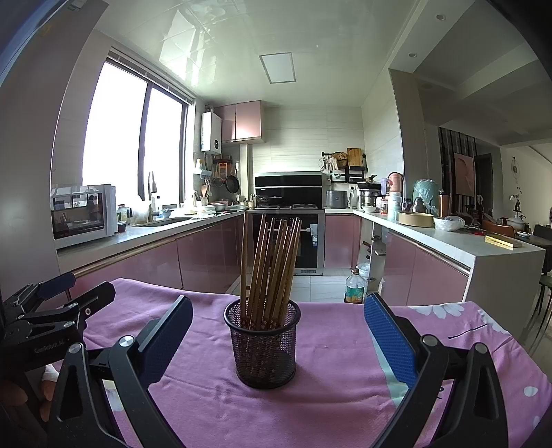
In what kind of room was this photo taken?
A kitchen
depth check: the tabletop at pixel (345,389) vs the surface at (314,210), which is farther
the surface at (314,210)
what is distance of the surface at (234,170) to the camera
~274.0 cm
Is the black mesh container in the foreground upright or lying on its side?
It is upright.
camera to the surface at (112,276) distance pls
~61.3 cm
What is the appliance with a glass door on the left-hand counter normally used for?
It is normally used for heating or cooking food.
